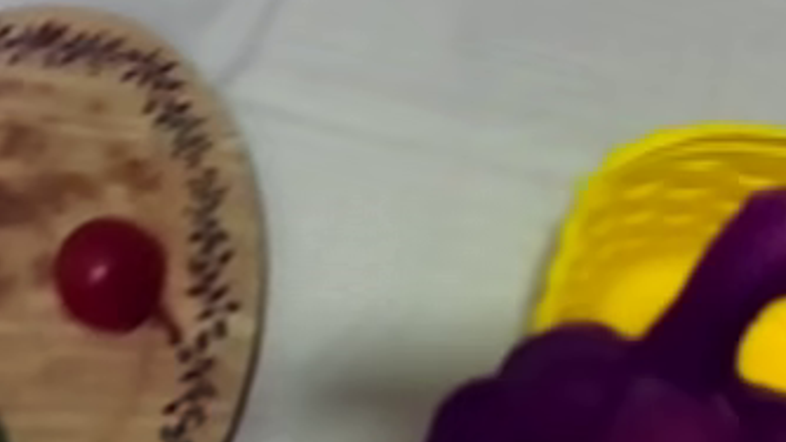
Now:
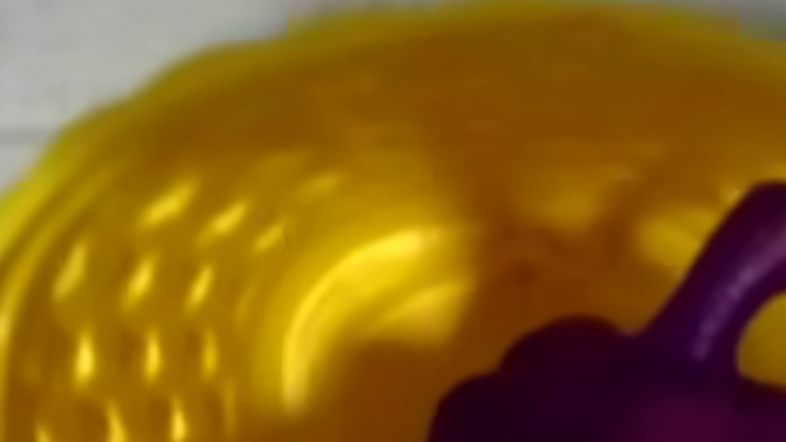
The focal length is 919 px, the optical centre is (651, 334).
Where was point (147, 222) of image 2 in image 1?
[623, 199]
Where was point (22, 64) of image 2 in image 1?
[457, 122]
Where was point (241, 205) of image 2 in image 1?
[642, 217]
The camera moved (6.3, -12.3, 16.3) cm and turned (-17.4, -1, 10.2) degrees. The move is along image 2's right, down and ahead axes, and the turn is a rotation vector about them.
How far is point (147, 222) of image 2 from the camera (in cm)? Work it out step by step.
In image 1: (623, 199)
Lens distortion: too large to triangulate
Depth by eye ≈ 13.6 cm
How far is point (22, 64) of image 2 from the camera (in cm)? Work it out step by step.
In image 1: (457, 122)
Lens distortion: too large to triangulate
Depth by eye ≈ 19.8 cm
